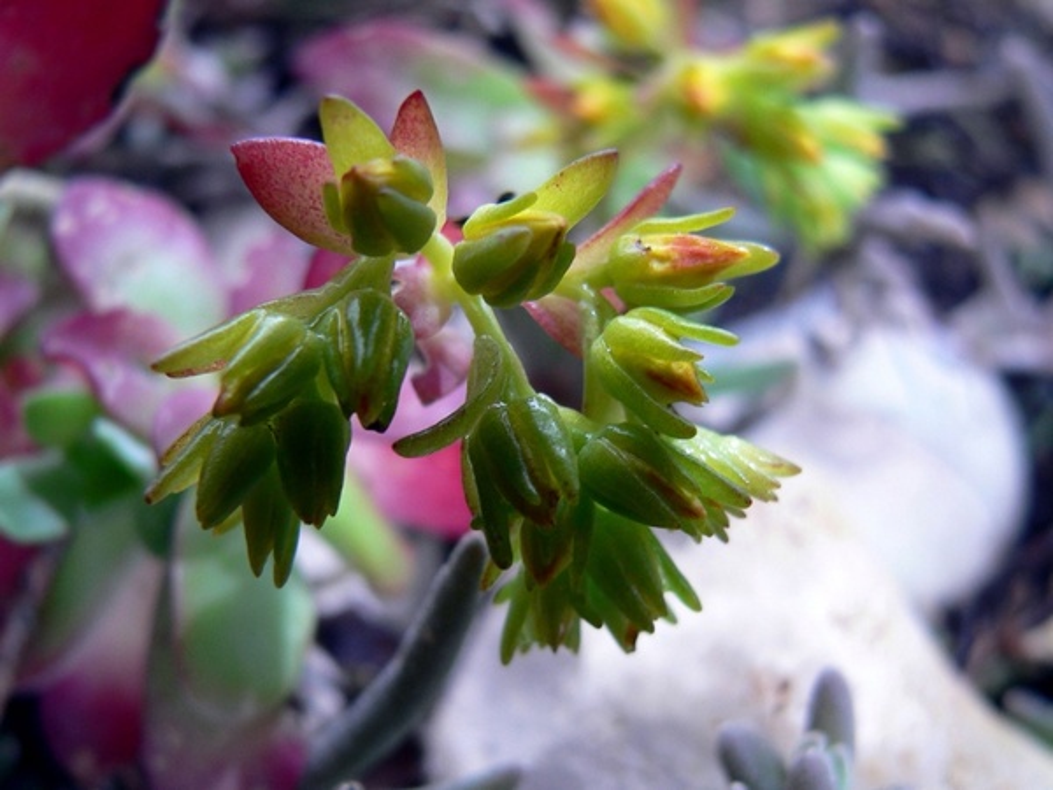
[INFO] the tiny flower @ 353,179 → the unopened flower bud @ 680,267 length: 2.2 cm
[INFO] point-to-point distance the pink succulent leaf @ 137,253–the white rock @ 911,453: 10.7 cm
[INFO] the green stem @ 474,309 depth (from camera): 10.9 cm
[INFO] the tiny flower @ 353,179 camera depth: 9.9 cm
